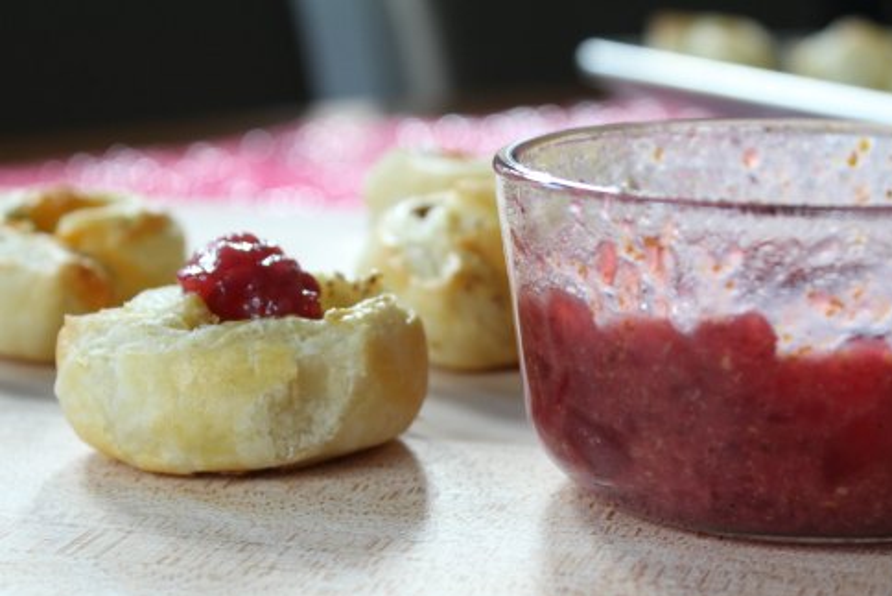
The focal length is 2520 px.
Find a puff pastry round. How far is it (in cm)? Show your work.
Position in the image: (240, 381)
Endpoints: (56, 388), (424, 373)
Size in pixels = sqrt((424 - 56)**2 + (388 - 373)**2) = 368 px
Physical size ~ 7.0 cm
Depth = focal length * physical size / size in pixels = 2520 * 7.0 / 368 = 47.9 cm
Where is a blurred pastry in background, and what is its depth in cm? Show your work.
Position in the image: (443, 255)
Endpoints: (406, 154), (485, 368)
Size in pixels = sqrt((485 - 406)**2 + (368 - 154)**2) = 228 px
Physical size ~ 5.1 cm
Depth = focal length * physical size / size in pixels = 2520 * 5.1 / 228 = 56.4 cm
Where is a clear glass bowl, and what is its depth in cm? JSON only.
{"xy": [811, 320], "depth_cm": 42.4}
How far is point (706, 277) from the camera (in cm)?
42.6
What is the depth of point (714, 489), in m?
0.44
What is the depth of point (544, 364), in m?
0.46
